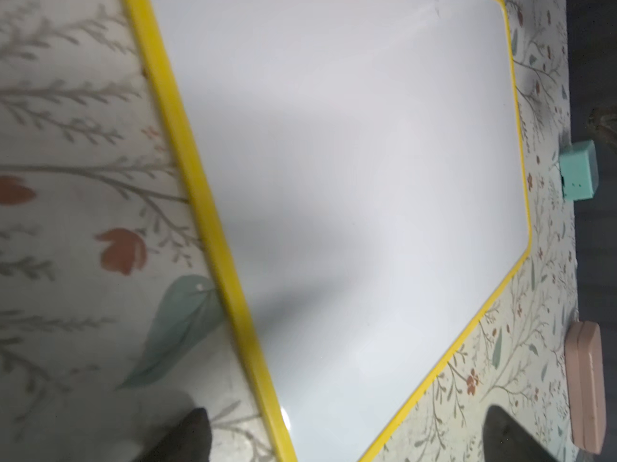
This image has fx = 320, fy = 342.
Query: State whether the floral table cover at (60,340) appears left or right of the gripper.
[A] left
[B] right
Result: A
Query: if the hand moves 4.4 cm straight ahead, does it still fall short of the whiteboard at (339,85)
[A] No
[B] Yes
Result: B
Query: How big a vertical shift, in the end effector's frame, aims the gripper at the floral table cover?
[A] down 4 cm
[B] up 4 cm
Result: B
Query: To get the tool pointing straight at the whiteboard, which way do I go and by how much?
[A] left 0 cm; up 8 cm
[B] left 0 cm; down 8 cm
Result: A
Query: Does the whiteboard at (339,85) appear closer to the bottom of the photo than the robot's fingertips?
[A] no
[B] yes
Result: A
